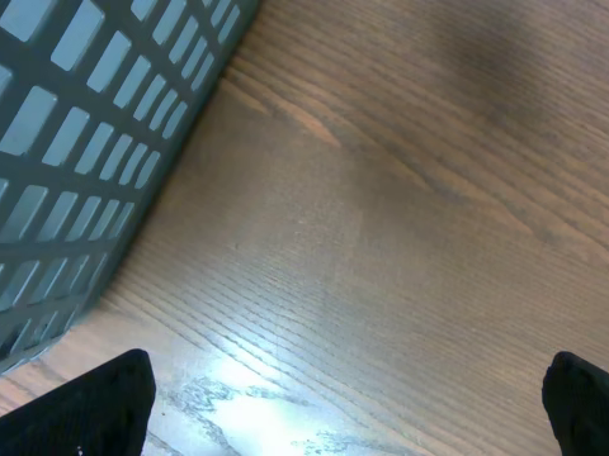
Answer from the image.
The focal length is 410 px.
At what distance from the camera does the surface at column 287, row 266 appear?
around 31.4 cm
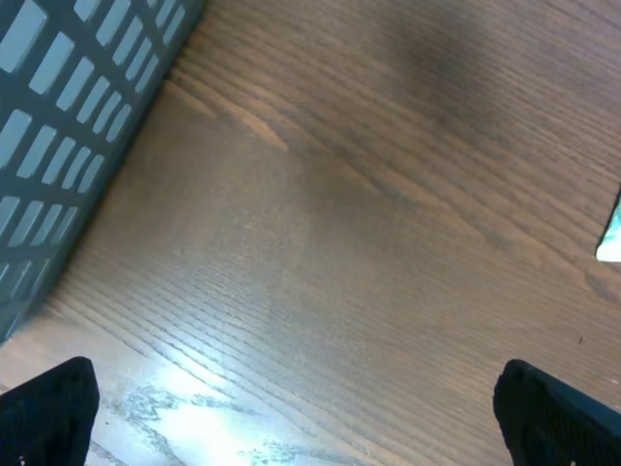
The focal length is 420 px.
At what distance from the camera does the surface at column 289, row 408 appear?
around 30.5 cm
